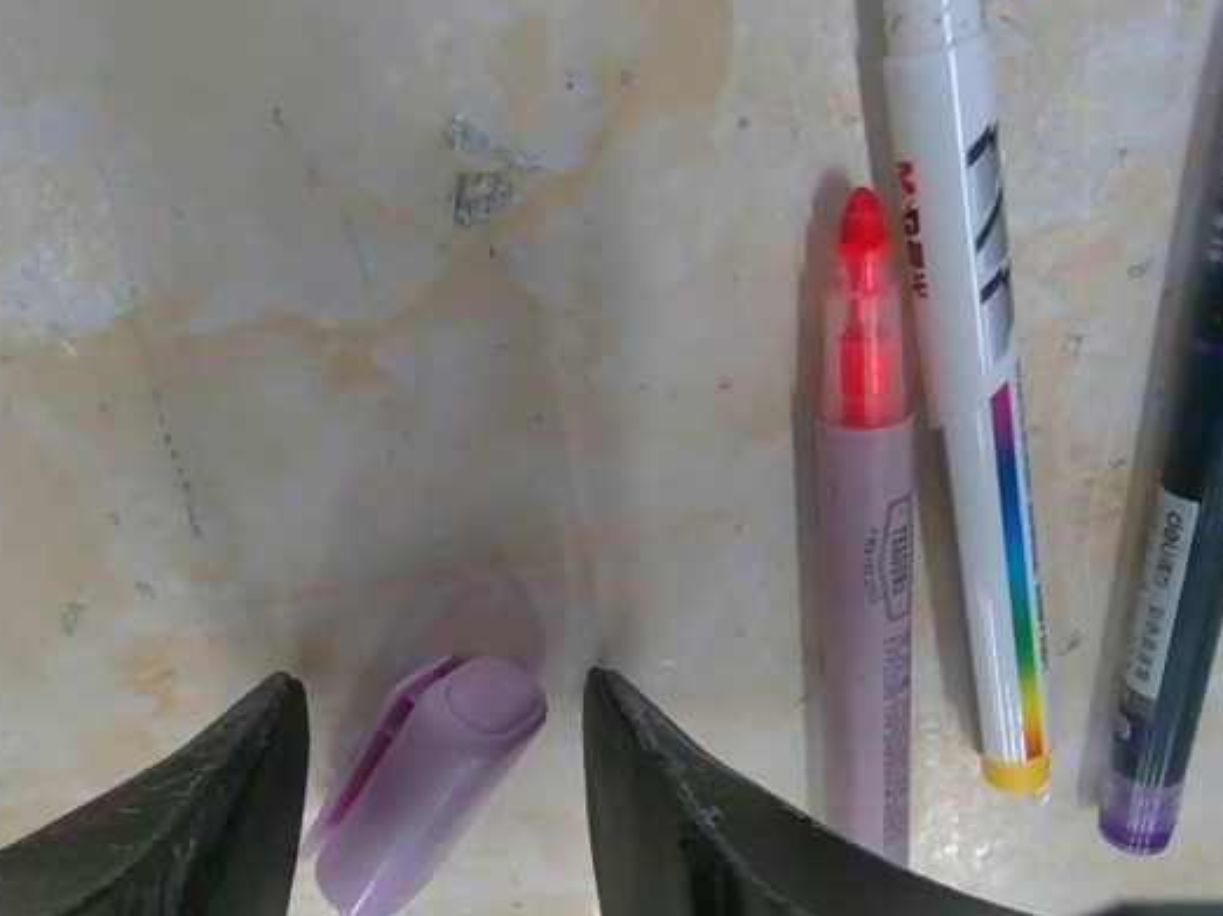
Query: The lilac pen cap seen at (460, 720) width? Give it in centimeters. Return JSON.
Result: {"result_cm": 2}
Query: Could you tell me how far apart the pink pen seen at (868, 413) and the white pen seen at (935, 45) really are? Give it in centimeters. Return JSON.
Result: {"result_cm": 4}
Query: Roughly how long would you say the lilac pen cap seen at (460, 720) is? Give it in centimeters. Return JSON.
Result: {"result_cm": 4}
